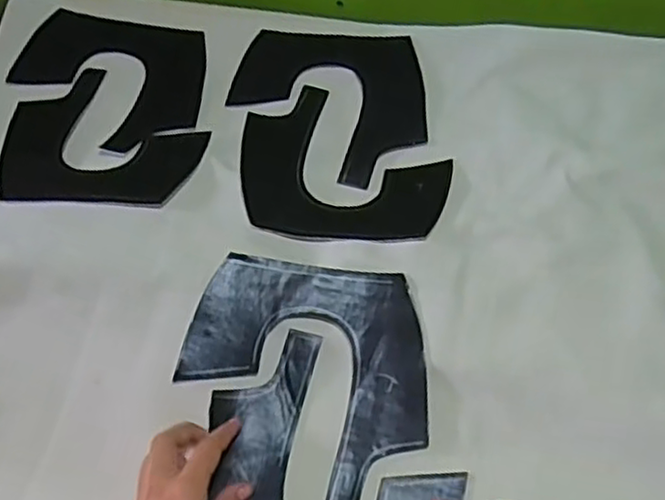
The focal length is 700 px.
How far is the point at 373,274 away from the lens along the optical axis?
0.54m

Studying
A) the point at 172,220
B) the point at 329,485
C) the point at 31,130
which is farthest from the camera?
the point at 31,130

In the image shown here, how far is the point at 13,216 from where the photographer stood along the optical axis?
56.5cm

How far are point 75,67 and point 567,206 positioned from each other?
0.47 m

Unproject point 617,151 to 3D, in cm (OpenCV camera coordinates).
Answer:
(23.9, -8.3, 58.9)

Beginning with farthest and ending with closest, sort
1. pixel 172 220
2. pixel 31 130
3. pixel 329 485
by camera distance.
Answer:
pixel 31 130
pixel 172 220
pixel 329 485

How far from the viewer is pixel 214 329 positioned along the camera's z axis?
0.53 metres

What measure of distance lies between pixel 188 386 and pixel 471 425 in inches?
8.17

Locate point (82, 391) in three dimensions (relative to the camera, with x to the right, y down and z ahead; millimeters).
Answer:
(-185, 105, 520)

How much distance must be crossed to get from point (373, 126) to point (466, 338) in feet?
0.72

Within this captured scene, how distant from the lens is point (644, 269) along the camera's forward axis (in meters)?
0.53

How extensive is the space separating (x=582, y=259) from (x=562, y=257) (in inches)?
0.59

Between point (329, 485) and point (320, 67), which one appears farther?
point (320, 67)

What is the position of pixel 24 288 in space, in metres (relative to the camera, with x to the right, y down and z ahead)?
(-0.237, 0.030, 0.541)

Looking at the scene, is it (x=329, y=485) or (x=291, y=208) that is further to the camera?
(x=291, y=208)

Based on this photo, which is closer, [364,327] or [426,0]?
[364,327]

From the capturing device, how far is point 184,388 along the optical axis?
51.4 centimetres

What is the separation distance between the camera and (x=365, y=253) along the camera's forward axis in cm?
55.2

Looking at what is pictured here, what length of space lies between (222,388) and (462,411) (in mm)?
176

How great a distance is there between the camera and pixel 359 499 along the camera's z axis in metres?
0.49

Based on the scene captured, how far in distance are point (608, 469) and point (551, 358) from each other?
0.08 meters

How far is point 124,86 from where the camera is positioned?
2.198 feet

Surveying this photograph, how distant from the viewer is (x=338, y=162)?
2.013 feet
